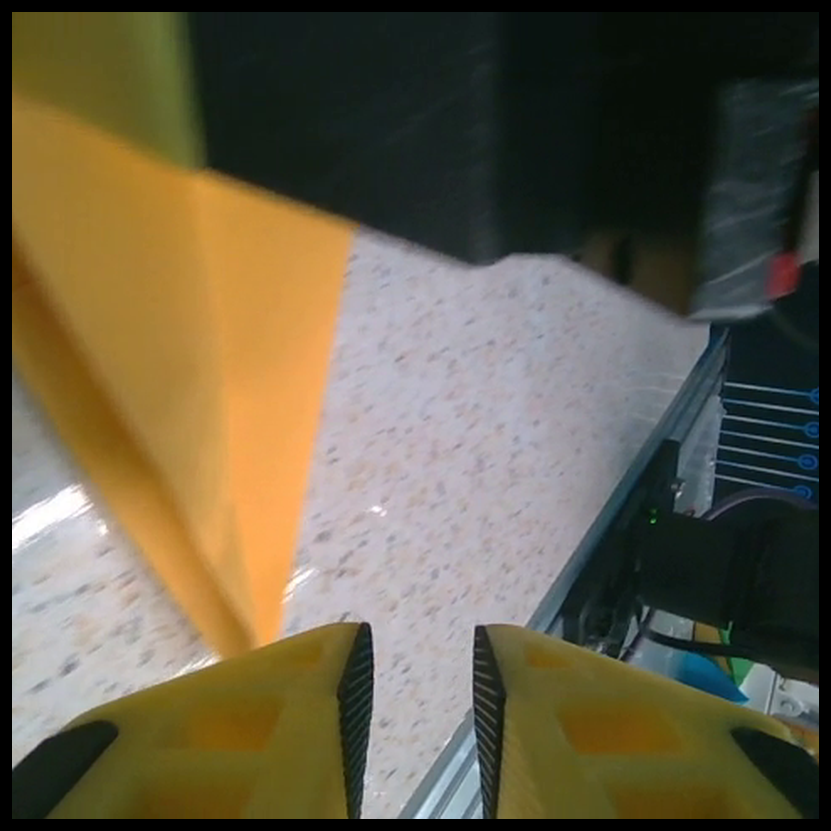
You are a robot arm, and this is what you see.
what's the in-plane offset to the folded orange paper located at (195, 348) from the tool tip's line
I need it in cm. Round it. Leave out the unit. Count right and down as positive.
(-4, -3)
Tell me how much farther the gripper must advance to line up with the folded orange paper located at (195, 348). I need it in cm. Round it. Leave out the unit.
4
